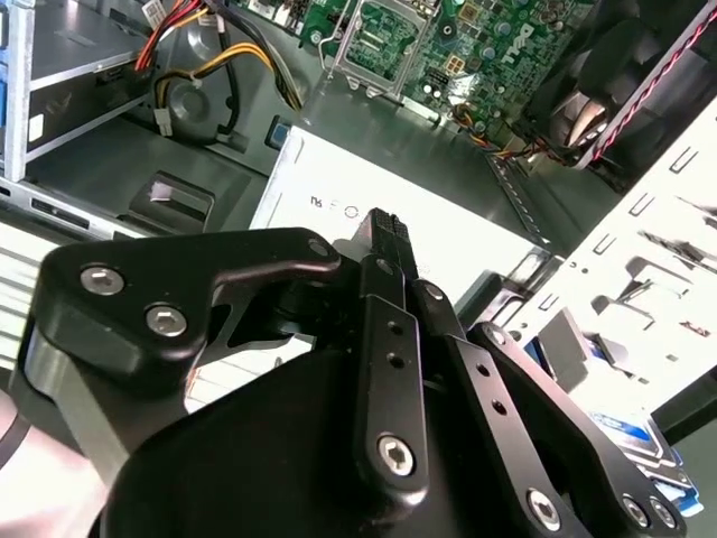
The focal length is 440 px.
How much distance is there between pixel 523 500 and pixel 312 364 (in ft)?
0.141

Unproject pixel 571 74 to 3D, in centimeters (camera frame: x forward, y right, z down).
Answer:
(24.5, 12.0, -10.7)

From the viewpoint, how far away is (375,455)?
62mm

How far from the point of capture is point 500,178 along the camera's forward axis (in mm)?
287

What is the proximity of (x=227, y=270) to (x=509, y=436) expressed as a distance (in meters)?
0.061

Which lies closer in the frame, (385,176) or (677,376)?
(385,176)

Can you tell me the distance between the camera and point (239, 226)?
285mm

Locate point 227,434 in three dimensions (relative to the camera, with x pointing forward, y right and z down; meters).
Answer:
(0.065, -0.019, 0.025)

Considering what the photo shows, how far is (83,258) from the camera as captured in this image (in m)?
0.075

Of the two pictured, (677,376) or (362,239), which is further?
(677,376)

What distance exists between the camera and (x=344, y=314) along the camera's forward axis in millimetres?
114

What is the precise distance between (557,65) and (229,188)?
226mm

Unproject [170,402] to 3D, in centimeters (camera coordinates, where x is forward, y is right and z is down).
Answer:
(7.1, -3.0, 2.2)

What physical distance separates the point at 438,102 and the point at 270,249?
249 mm

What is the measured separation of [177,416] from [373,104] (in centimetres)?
25.1

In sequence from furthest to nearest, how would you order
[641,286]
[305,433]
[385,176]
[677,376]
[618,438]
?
[677,376], [641,286], [618,438], [385,176], [305,433]

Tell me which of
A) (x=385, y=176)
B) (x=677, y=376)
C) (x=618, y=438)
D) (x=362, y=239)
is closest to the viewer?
(x=362, y=239)

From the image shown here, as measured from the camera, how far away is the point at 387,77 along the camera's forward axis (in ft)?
0.993

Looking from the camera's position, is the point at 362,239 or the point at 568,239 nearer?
the point at 362,239

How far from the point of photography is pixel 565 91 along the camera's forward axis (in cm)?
24.5

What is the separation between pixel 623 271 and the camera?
398mm

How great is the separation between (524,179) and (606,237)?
0.118 metres

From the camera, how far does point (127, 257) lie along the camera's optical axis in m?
0.080
